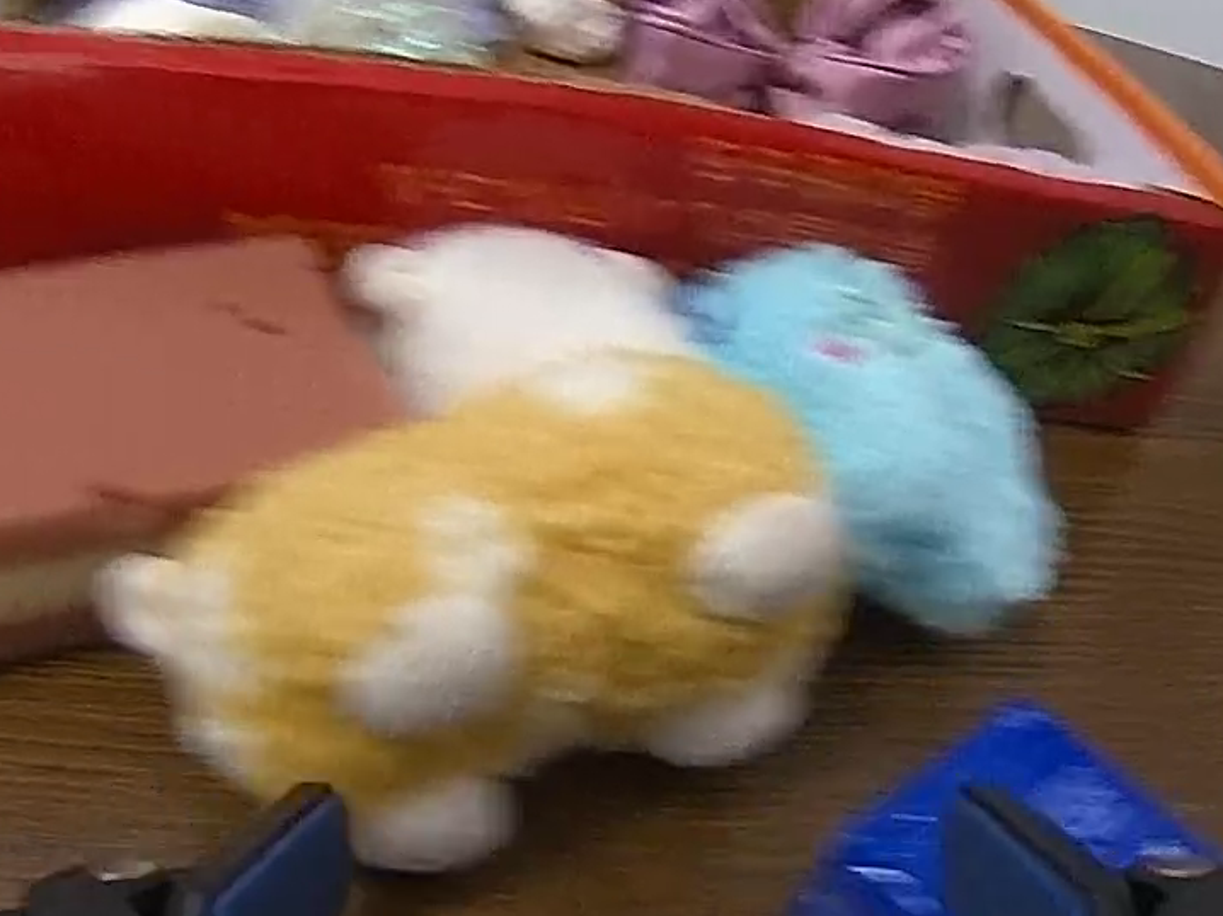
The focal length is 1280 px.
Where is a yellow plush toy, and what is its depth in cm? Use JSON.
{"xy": [603, 550], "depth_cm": 17.3}
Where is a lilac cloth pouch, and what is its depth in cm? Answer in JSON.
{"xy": [888, 51], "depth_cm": 40.1}
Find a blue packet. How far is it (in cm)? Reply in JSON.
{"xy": [869, 913], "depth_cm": 16.7}
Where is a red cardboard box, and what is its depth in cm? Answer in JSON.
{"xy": [7, 137], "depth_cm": 22.6}
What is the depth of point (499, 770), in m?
0.17
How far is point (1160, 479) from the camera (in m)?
0.32
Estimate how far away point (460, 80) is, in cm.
23.7
